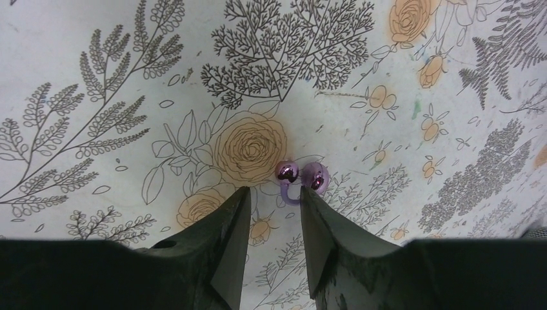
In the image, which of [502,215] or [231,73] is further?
[502,215]

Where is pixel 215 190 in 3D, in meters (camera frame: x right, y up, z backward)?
(-0.031, -0.017, -0.143)

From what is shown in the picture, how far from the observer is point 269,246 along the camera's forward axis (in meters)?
0.178

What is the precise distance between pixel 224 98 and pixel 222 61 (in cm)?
1.6

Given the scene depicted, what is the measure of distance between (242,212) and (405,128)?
4.80 inches

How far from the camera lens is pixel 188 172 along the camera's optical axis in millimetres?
132

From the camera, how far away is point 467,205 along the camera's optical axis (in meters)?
0.260

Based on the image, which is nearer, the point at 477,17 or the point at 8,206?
the point at 8,206

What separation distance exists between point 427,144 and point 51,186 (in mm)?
214

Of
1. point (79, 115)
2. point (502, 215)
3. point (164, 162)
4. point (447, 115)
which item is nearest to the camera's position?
point (79, 115)

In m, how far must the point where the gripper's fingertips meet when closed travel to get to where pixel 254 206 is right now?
0.017

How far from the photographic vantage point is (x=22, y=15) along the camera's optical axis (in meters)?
0.086

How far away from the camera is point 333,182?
174 millimetres

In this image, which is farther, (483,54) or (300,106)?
(483,54)

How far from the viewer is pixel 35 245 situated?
3.4 cm

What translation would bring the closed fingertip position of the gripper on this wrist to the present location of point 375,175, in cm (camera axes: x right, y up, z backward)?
(6.7, 0.6, -3.7)

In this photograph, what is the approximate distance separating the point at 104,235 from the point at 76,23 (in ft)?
0.298

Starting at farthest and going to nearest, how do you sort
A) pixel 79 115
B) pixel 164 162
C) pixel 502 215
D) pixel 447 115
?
pixel 502 215, pixel 447 115, pixel 164 162, pixel 79 115

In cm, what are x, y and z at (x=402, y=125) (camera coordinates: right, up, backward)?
(8.0, 2.0, -17.5)

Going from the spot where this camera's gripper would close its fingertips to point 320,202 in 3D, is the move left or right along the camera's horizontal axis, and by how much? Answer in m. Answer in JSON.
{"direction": "right", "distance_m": 0.019}

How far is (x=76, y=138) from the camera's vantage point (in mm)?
107

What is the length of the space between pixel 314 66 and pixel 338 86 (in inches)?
0.74

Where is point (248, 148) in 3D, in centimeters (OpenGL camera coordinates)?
(-1.4, 0.5, -13.9)

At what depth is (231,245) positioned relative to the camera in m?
0.086

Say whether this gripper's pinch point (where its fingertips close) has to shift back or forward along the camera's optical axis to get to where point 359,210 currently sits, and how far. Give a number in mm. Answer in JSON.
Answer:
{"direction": "forward", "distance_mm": 48}

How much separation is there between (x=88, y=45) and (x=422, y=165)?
0.682 feet

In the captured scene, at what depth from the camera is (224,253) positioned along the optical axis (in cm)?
7.7
